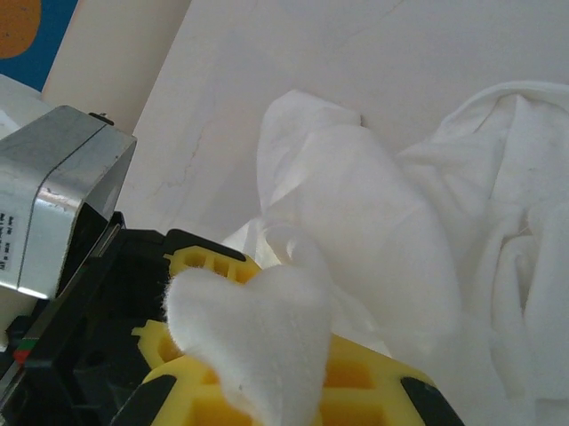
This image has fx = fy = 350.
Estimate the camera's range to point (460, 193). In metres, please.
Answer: 0.221 m.
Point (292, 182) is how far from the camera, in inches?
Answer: 9.1 in.
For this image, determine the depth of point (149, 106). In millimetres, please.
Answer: 571 mm.
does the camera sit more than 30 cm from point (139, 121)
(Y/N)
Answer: Y.
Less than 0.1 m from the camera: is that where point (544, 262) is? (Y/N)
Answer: N.
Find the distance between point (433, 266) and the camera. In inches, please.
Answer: 6.6 in.
